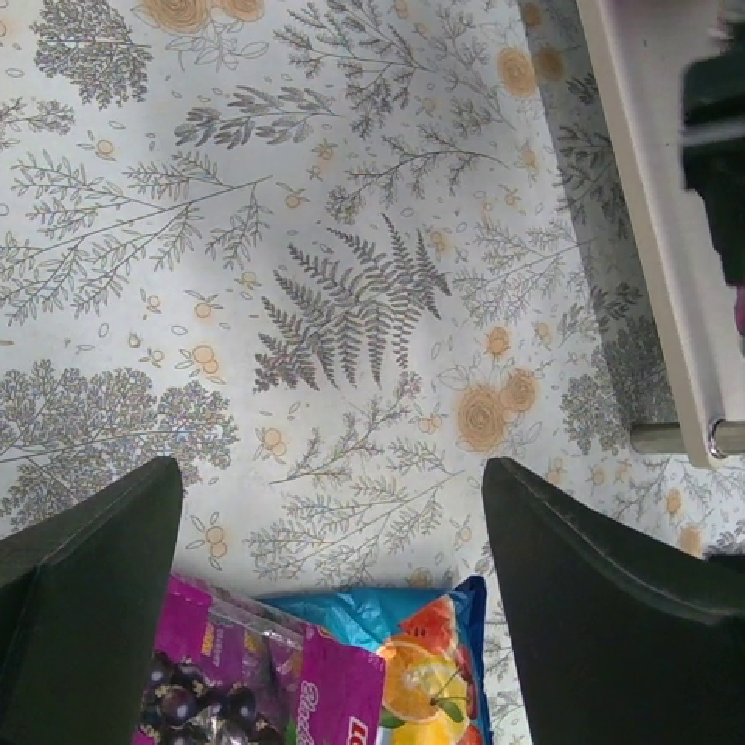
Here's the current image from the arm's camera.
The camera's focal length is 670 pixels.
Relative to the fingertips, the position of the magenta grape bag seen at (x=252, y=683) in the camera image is lower.
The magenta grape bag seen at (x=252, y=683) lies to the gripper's left.
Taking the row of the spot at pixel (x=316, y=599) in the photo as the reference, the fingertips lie above it.
